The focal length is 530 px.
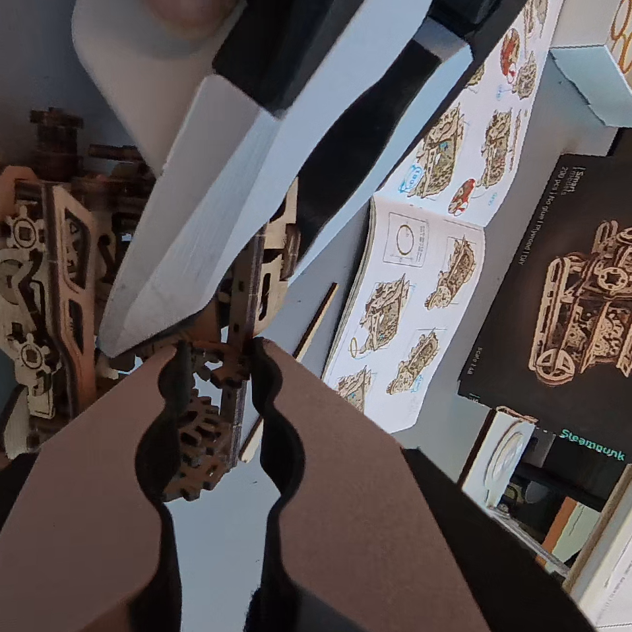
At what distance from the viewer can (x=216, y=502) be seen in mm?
264

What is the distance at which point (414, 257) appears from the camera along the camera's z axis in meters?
0.326

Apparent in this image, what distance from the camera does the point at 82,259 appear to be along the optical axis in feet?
0.371

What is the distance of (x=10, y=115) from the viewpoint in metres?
0.145

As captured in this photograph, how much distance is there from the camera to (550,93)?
417 millimetres

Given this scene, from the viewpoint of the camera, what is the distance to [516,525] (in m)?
0.631

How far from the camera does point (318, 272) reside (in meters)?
0.276

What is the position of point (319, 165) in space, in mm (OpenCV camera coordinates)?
(-1, -38, 151)

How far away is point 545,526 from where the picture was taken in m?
1.644

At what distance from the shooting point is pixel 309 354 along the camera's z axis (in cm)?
29.2
